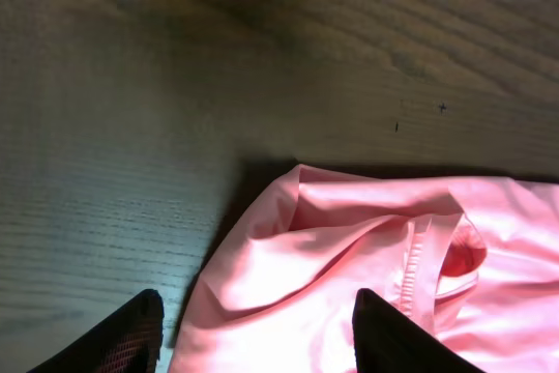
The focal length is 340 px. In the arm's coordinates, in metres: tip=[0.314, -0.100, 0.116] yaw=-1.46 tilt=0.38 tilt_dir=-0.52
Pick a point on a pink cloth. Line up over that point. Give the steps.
Pink cloth: at (460, 245)
Where the gripper would land: (205, 209)
Error right in the image ≈ 0.169 m
Error up in the image ≈ -0.025 m
Image right, in the arm's axes = (cos(yaw), sin(yaw)) = (cos(-1.46), sin(-1.46)) = (0.111, -0.994)
Image up, in the arm's axes = (-sin(yaw), cos(yaw)) = (0.994, 0.111)
Move = error right * image right + error up * image up = 0.169 * (0.111, -0.994) + (-0.025) * (0.994, 0.111) = (-0.006, -0.171) m
Goal = tip + move = (0.314, -0.100) + (-0.006, -0.171) = (0.308, -0.271) m
Length of the move = sqrt((-0.006)^2 + (-0.171)^2) = 0.171 m
Lined up already (within 0.02 m)? 0.171 >= 0.02, so no
